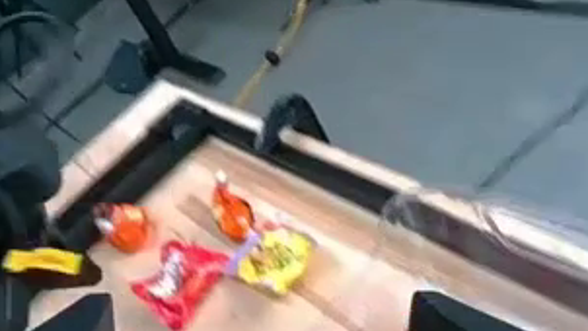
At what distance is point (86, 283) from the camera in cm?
44.5

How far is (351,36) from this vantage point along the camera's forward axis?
2.397 meters

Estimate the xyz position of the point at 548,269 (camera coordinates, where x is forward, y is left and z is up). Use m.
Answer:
(0.435, -0.165, -0.069)

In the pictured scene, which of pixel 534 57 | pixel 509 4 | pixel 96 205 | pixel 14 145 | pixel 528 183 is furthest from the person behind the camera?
pixel 509 4

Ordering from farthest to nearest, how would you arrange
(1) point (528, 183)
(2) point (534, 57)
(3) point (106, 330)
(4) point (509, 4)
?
(4) point (509, 4), (2) point (534, 57), (1) point (528, 183), (3) point (106, 330)

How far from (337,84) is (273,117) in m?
1.586

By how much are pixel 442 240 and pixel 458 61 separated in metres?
1.658

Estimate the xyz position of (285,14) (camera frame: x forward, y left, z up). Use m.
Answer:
(2.716, 0.047, 0.628)

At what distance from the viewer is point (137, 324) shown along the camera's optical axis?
0.555 metres

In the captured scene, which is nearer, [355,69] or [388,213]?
[388,213]

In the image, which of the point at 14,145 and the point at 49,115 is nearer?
the point at 14,145

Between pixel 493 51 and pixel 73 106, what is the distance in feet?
6.108

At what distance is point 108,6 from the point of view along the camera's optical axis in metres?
3.616

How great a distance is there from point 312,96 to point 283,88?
143 mm

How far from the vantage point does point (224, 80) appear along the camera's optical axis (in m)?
2.523

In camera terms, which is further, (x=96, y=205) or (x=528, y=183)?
(x=528, y=183)

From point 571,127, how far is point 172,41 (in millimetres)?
1690

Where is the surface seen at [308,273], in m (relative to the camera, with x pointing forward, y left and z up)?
(0.522, -0.011, -0.089)

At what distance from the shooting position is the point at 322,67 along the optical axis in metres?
2.322

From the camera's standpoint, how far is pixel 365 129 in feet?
6.516

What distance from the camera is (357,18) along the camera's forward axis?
246.8 cm

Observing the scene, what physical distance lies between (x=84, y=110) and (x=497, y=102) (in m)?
1.800

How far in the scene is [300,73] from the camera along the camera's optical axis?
234.7 cm
